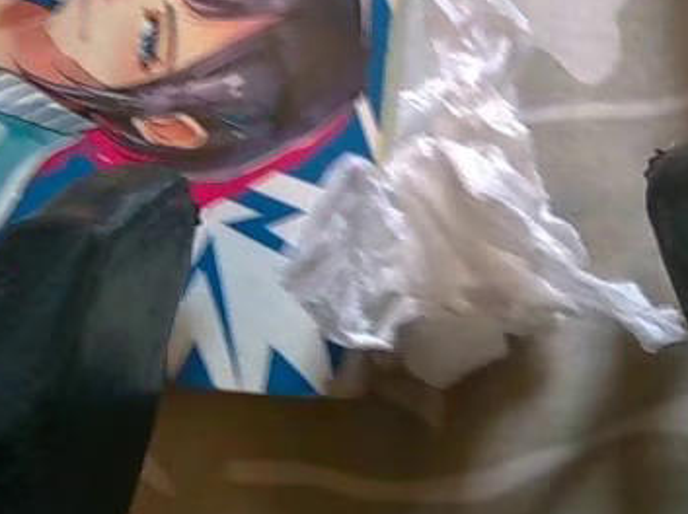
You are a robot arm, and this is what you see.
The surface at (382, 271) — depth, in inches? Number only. 4.2
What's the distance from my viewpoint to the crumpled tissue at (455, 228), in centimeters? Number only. 10.4
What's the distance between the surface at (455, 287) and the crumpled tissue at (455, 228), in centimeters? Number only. 0.8
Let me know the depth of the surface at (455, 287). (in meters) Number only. 0.104
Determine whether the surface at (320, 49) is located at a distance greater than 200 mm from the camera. no
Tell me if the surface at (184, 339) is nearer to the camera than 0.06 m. no
